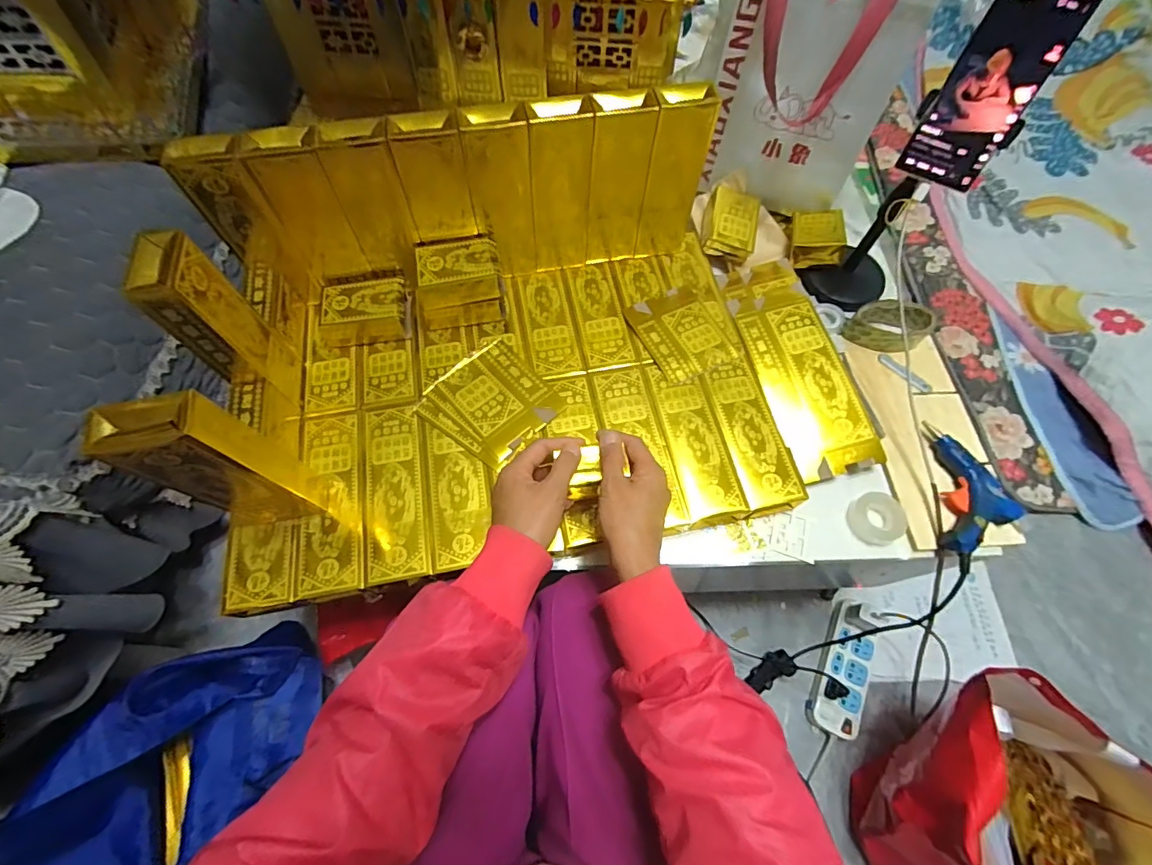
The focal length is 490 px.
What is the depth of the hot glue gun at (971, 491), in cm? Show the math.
Edges: (923, 423), (1012, 523)
Actual size ≈ 14.5 cm
Apparent size = sqrt((1012 - 923)^2 + (523 - 423)^2) = 134 px
Depth = focal length * actual size / apparent size = 490 * 14.5 / 134 = 53.0 cm
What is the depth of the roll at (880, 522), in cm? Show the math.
Edges: (845, 519), (906, 519)
Actual size ≈ 6.6 cm
Apparent size = 906 - 845 = 61 px
Depth = focal length * actual size / apparent size = 490 * 6.6 / 61 = 53.0 cm
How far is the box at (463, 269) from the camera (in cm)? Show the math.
Edges: (416, 278), (499, 266)
Actual size ≈ 9.9 cm
Apparent size = sqrt((499 - 416)^2 + (278 - 266)^2) = 84 px
Depth = focal length * actual size / apparent size = 490 * 9.9 / 84 = 57.8 cm
